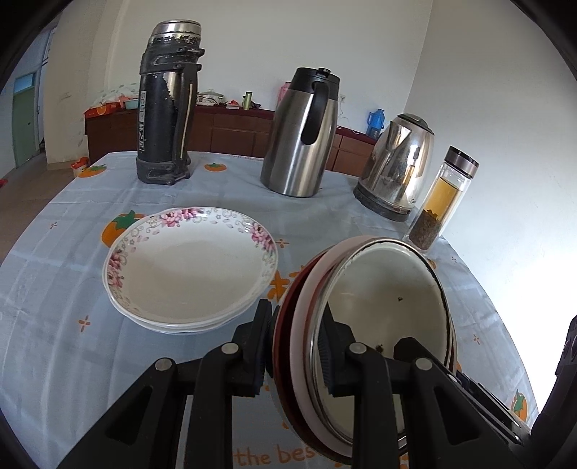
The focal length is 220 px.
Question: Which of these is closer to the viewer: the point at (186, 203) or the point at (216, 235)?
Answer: point at (216, 235)

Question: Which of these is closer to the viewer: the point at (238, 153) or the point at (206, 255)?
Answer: point at (206, 255)

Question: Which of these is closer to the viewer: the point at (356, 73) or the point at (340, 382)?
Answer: point at (340, 382)

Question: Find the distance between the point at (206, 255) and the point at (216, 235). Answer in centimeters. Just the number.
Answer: 2.9

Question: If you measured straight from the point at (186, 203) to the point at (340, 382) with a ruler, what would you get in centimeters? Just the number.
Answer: 35.6

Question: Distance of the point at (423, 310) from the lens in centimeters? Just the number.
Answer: 12.3

